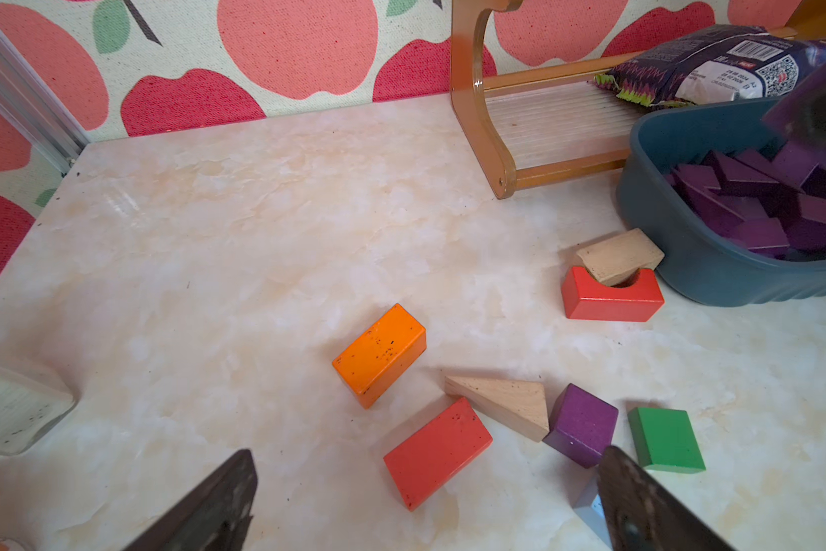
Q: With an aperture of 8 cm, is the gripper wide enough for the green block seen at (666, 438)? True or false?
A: true
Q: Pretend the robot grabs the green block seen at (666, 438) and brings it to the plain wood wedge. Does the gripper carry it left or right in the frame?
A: left
